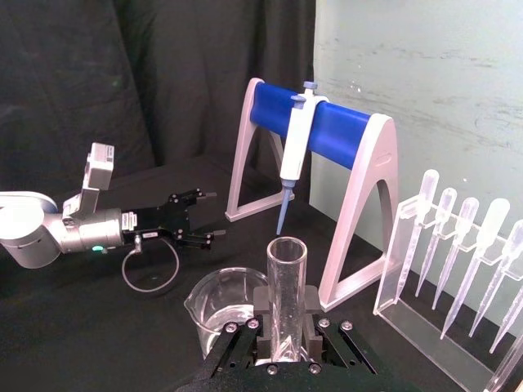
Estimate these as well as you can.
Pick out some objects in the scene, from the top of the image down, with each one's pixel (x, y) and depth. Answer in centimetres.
plastic transfer pipette: [302, 113]; 43.6 cm
blue pipette stand: [364, 144]; 37.3 cm
plastic transfer pipette: [431, 177]; 33.7 cm
plastic transfer pipette: [449, 195]; 32.7 cm
plastic transfer pipette: [470, 206]; 31.0 cm
plastic transfer pipette: [498, 210]; 28.9 cm
glass beaker: [223, 296]; 40.1 cm
clear acrylic rack: [467, 371]; 38.8 cm

